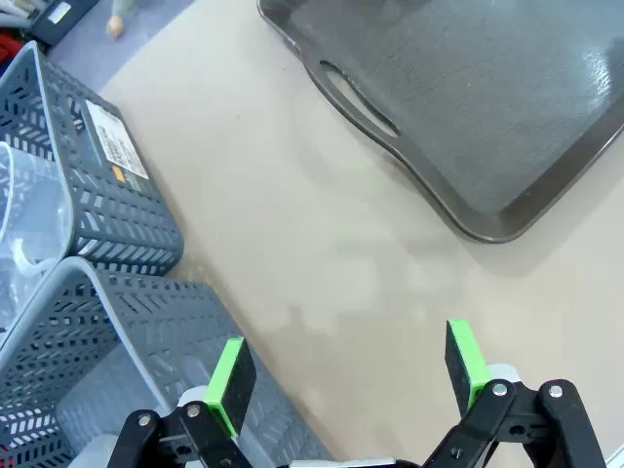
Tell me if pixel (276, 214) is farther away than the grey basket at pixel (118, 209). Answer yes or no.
Yes
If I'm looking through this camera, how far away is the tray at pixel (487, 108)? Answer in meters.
0.229 meters
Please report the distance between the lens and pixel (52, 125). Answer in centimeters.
17.0 centimeters
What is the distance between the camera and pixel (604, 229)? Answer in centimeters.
20.3 centimeters
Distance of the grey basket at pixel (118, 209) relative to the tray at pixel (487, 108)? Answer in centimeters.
26.9 centimeters
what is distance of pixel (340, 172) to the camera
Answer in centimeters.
25.5 centimeters
